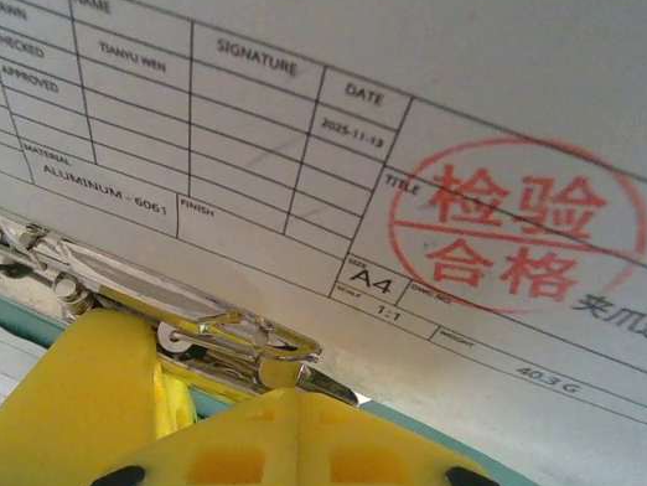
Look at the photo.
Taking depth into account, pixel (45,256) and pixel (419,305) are 7.4 centimeters apart.
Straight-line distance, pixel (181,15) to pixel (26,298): 8.7 centimeters.
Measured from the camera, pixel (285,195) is 5.9 centimeters away.
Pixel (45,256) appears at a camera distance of 9.4 centimeters.
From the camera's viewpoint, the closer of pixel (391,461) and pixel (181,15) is pixel (181,15).
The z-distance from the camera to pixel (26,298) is 10.6 centimeters.
